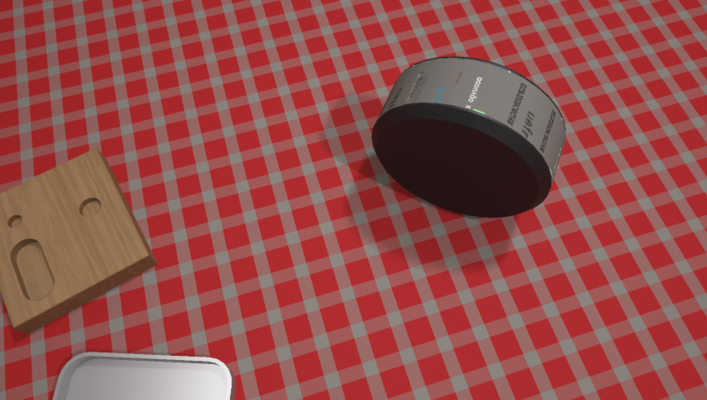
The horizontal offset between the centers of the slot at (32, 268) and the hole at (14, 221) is 2.9 centimeters.
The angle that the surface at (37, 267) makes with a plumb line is 90°.
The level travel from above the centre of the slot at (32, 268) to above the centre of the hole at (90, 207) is 3.9 centimeters.
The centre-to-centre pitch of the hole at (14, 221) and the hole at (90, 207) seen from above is 3.7 centimeters.
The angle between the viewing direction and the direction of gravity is 26°.
